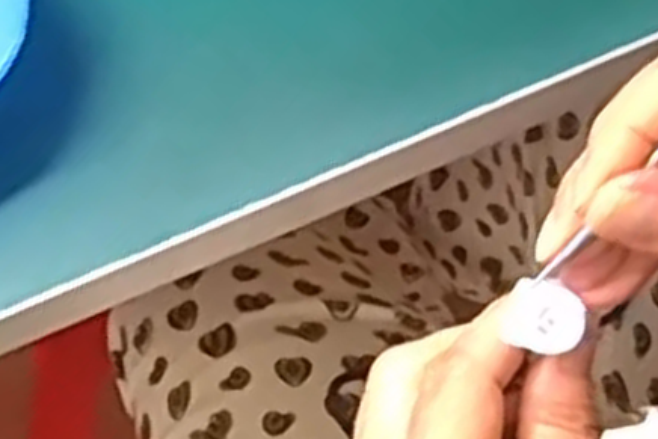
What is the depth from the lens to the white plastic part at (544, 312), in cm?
28.3
